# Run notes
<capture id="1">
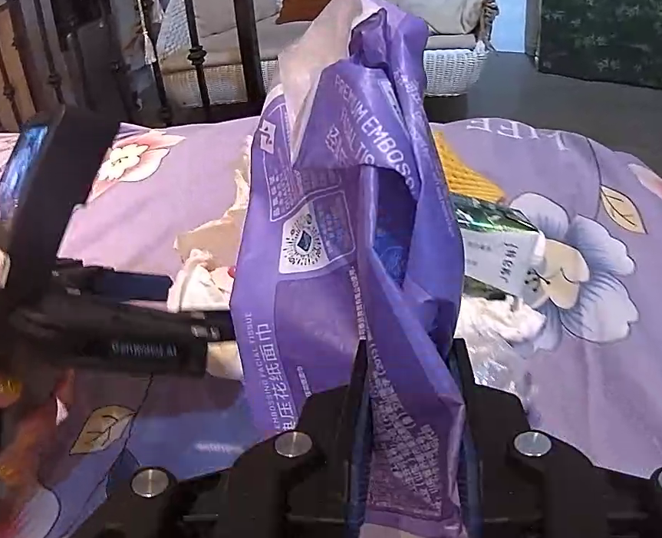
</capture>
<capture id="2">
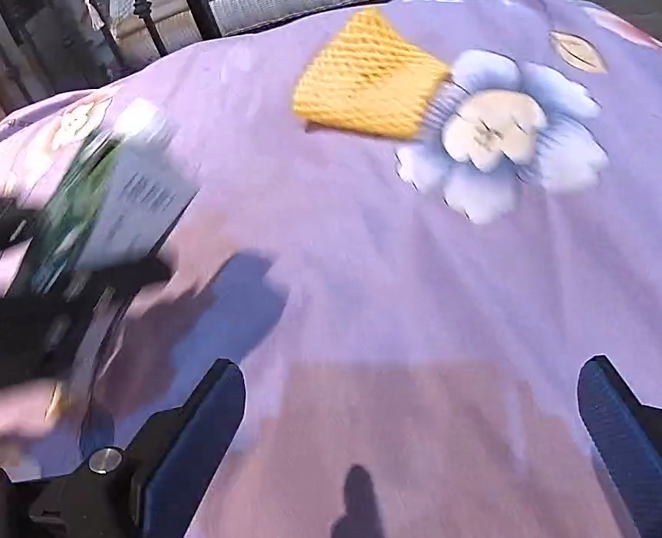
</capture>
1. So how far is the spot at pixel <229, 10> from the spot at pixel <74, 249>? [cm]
136.3 centimetres
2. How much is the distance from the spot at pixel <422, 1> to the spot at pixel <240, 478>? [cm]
37.7 centimetres
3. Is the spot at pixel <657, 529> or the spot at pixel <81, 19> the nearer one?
the spot at pixel <657, 529>
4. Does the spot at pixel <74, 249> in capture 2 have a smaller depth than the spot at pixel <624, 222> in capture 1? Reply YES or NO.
YES
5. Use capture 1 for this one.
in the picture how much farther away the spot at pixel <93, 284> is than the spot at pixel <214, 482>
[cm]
17.8 centimetres
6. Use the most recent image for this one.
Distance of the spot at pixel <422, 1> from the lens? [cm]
35.5 centimetres
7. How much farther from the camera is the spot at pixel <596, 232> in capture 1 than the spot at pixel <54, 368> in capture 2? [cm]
15.7 centimetres
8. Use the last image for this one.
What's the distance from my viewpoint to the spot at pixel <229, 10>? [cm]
126.4 centimetres
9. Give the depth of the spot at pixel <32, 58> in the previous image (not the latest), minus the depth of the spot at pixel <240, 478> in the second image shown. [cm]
85.7 centimetres
